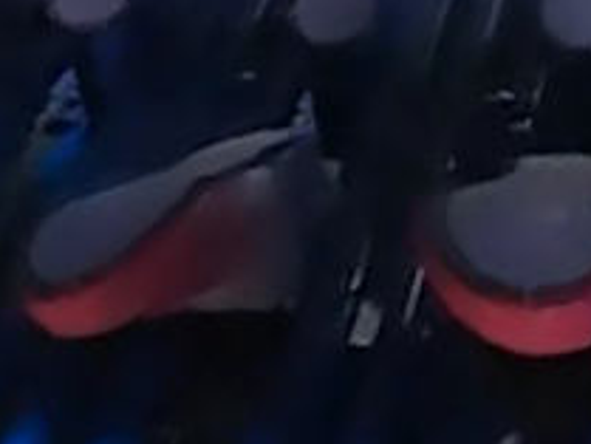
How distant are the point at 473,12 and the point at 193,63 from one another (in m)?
0.17

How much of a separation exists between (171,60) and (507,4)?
0.675ft

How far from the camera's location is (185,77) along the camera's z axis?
0.94m

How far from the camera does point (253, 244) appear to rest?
0.66 metres

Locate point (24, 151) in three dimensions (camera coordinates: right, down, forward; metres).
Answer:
(-0.148, -0.039, 0.855)

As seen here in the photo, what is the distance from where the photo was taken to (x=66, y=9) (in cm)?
88.4

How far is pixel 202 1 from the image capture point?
0.99 metres

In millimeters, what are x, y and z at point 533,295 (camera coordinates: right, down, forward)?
(81, 25, 546)

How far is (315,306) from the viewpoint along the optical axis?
2.433 ft

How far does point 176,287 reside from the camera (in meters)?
0.62

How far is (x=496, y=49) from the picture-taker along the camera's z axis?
0.89 meters

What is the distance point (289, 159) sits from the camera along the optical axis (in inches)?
28.68

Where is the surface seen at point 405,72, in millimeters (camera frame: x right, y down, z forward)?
(62, -85, 898)

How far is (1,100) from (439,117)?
0.796 feet

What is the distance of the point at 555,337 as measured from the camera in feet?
1.79

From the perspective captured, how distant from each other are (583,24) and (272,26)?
20.2 cm
